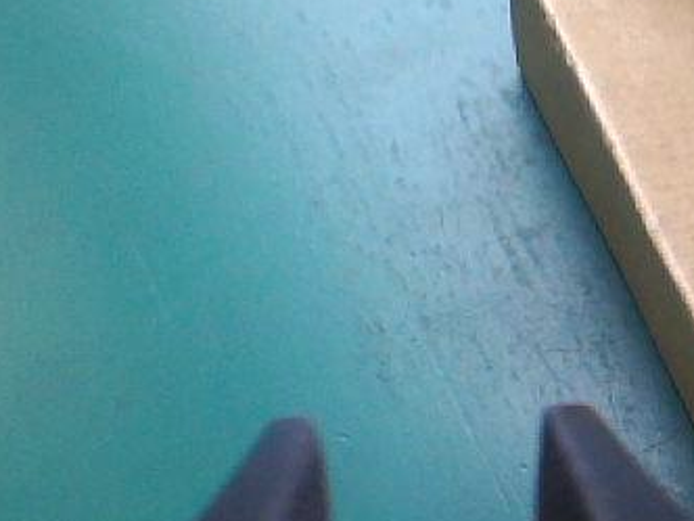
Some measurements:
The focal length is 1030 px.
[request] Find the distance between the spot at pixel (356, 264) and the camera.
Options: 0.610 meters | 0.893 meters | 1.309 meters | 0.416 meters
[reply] 0.416 meters
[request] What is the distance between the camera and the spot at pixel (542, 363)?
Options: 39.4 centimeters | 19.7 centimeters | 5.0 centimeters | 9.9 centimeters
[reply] 39.4 centimeters
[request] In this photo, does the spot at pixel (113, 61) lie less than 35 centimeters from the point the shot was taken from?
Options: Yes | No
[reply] No
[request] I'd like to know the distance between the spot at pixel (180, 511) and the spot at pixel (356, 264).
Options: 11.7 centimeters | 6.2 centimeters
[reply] 11.7 centimeters
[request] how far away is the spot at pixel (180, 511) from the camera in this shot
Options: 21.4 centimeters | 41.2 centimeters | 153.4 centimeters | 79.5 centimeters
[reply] 41.2 centimeters
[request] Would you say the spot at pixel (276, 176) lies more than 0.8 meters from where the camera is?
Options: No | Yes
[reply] No
